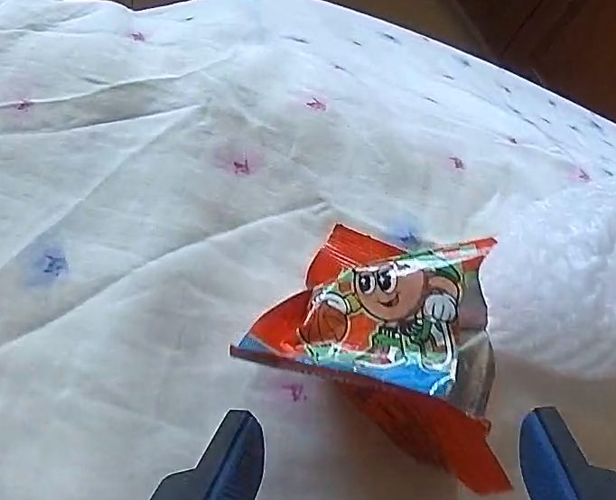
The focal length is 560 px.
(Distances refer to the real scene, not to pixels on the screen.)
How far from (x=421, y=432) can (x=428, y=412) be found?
0.041 feet

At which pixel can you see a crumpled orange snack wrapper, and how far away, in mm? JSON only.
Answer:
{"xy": [384, 347], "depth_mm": 120}

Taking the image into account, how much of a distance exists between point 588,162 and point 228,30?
0.175 metres

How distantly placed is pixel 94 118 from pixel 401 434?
0.428 feet

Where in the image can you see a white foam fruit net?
(592,284)

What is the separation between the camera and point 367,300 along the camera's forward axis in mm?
127

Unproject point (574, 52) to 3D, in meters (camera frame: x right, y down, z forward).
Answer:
(0.456, -0.357, 0.863)

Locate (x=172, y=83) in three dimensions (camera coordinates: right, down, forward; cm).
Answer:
(-4.6, -5.6, 17.9)

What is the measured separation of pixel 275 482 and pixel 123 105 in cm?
12.2

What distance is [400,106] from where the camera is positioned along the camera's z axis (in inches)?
8.35

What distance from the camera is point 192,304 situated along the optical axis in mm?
145

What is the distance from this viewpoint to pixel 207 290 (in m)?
0.148

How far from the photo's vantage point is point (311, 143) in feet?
0.611

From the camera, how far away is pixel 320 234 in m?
0.169

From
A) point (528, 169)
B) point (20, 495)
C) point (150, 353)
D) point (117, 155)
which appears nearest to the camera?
point (20, 495)

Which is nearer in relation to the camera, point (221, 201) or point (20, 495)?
point (20, 495)

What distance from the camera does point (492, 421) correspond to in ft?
0.502

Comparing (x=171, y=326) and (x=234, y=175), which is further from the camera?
(x=234, y=175)

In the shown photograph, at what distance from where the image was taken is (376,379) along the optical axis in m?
0.115
